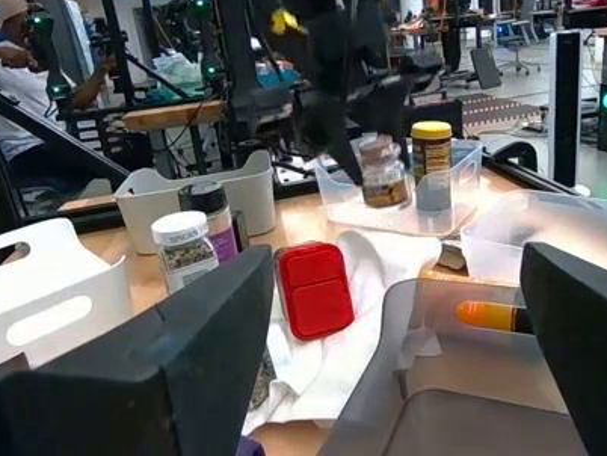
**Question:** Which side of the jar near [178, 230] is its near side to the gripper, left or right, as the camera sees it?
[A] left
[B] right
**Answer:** [B] right

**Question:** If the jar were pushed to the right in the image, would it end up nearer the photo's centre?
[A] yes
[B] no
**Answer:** [A] yes

